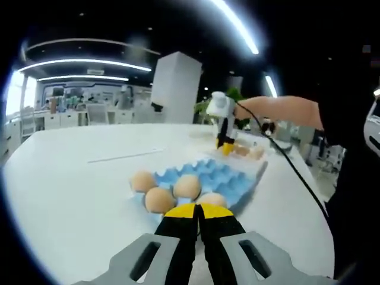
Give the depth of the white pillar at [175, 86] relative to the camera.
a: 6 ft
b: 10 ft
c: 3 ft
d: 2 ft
b
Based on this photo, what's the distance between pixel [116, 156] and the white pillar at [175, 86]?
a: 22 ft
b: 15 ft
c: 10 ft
c
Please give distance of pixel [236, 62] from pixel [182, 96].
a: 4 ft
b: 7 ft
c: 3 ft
b
